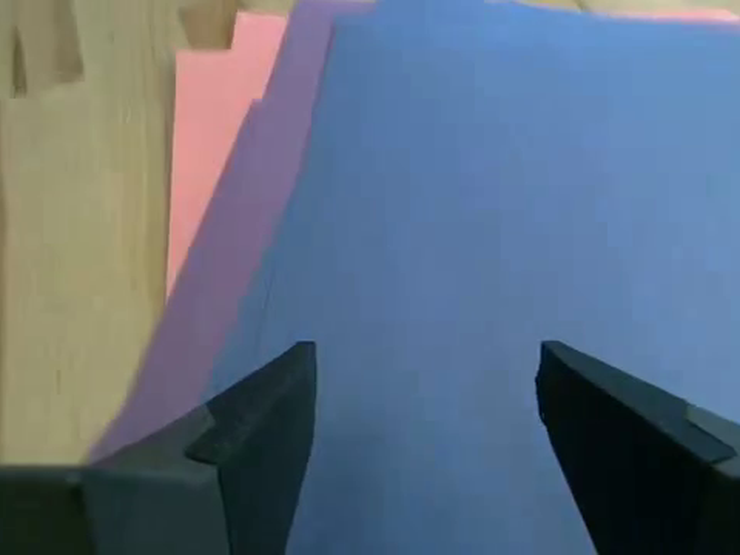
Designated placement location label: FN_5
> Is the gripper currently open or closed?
The gripper is open.
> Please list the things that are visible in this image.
Blue, purple and salmon-pink sheets, a light wooden surface and two dark gripper fingers are visible.
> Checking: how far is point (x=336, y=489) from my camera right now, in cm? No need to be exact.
Around 12cm
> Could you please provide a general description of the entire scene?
Flat sheets in blue, purple and salmon pink overlap on a light wooden surface. The blue layer lies on top and covers most of the view, while the other colours show mainly along its left side. Two dark gripper fingers extend into the view from the lower corners, with nothing held between them.
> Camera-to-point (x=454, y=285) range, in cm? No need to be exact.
Around 15cm
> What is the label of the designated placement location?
FN_5
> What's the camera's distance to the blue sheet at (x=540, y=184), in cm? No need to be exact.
Around 17cm
